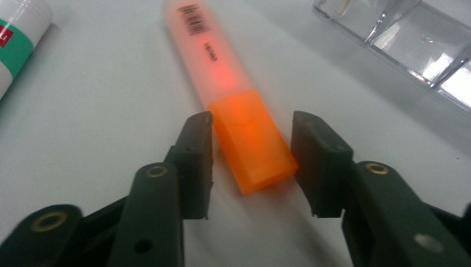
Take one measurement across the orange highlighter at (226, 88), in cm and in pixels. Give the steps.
Real size ≈ 2.5 cm
Edges: (201, 100), (249, 79)
Size in pixels = √((249 − 201)² + (100 − 79)²) = 52 px
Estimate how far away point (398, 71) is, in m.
0.131
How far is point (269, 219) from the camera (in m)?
0.097
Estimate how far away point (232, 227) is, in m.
0.095
